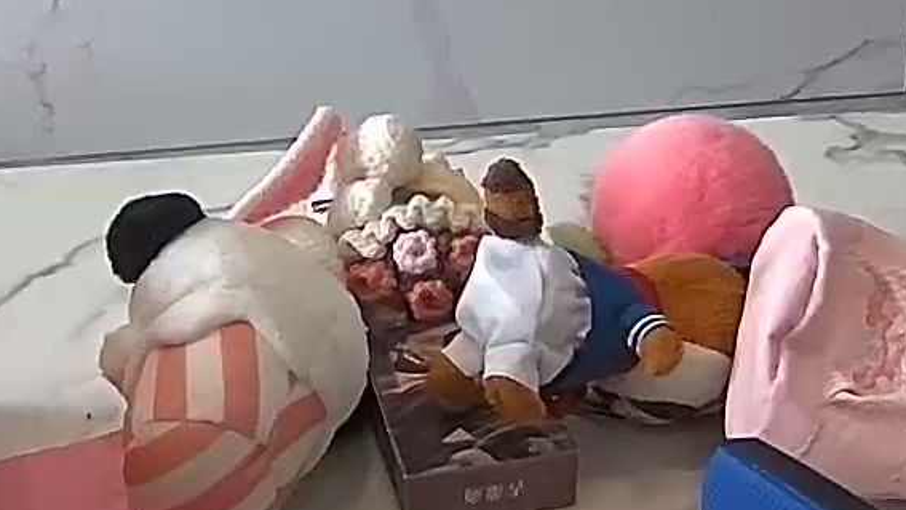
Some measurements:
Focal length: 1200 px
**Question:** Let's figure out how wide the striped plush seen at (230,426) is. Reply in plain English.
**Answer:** In reality, the striped plush seen at (230,426) is 6.0cm wide.

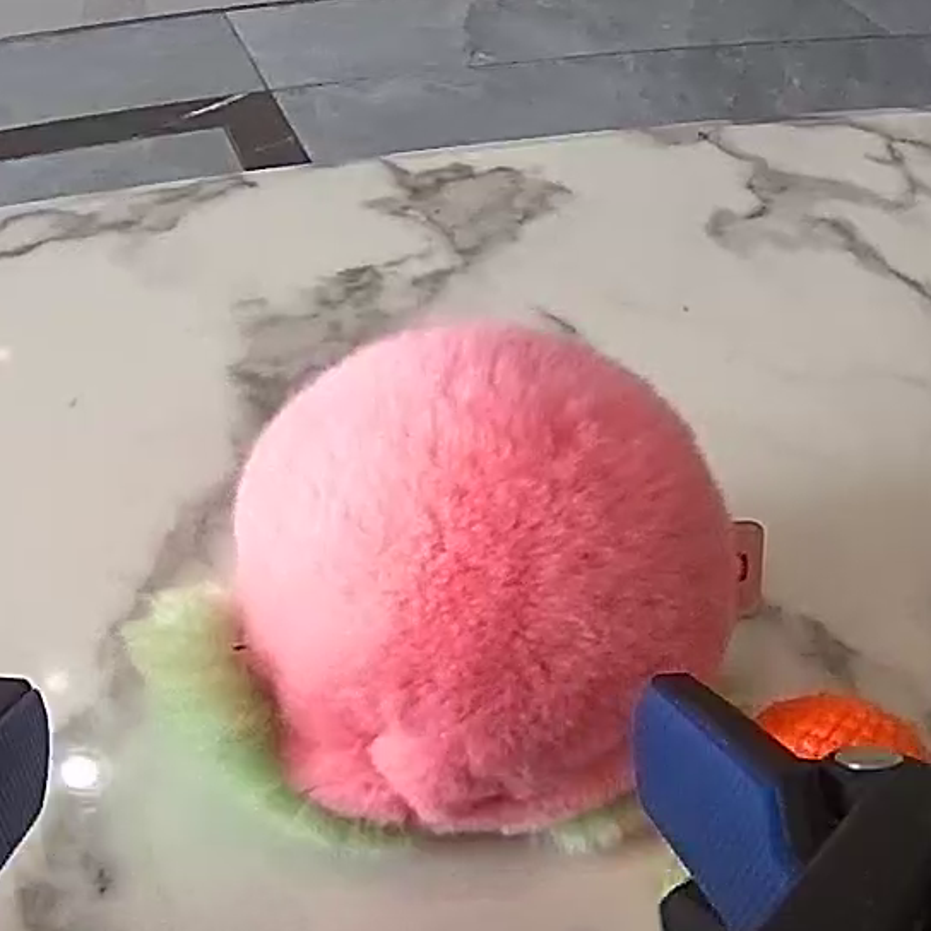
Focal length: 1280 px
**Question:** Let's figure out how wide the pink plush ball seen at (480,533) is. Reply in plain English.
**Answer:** In reality, the pink plush ball seen at (480,533) is 7.8cm wide.

